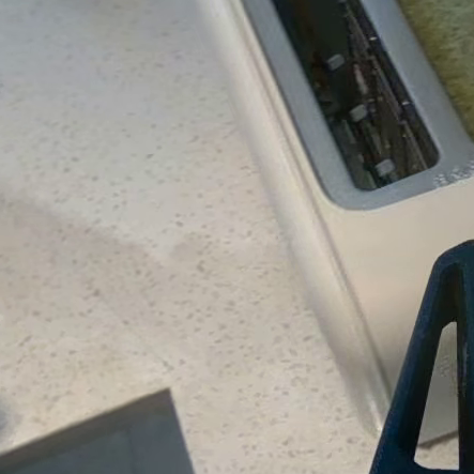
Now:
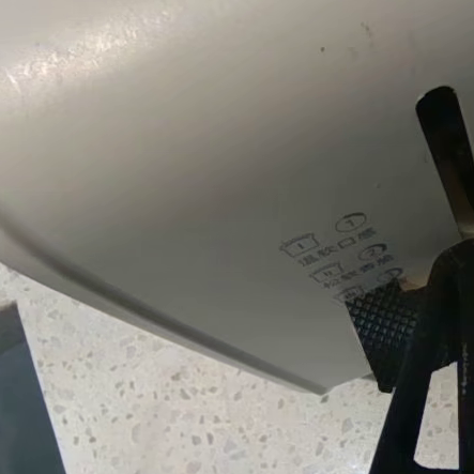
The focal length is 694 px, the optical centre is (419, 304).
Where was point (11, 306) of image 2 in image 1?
[164, 391]
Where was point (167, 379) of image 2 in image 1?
[279, 444]
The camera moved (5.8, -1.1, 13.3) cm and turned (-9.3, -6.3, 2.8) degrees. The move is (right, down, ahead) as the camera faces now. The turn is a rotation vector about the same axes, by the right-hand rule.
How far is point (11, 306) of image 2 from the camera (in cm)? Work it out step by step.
Same point in image 1: (164, 391)
Lens distortion: small
With the camera's turn undone = (164, 391) rotated by (9.3, 6.3, -2.8) degrees = (251, 287)
Parallax in x = 251 − 11 = 240 px
Pixels from centre = 251 − 419 = -168 px
Depth = (focal length × move right − pixels from centre × move ahead) ÷ parallax = (694 × 5.8 − (-168) × 13.3) ÷ 240 = (4025.2 − (-2234.4)) ÷ 240 = 6259.6 ÷ 240 = 26.1 cm
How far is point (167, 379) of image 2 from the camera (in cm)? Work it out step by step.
Same point in image 1: (279, 444)
Lens distortion: small
With the camera's turn undone = (279, 444) rotated by (9.3, 6.3, -2.8) degrees = (363, 333)
Parallax in x = 363 − 167 = 196 px
Pixels from centre = 363 − 419 = -56 px
Depth = (focal length × move right − pixels from centre × move ahead) ÷ parallax = (694 × 5.8 − (-56) × 13.3) ÷ 196 = (4025.2 − (-744.8)) ÷ 196 = 4770 ÷ 196 = 24.3 cm
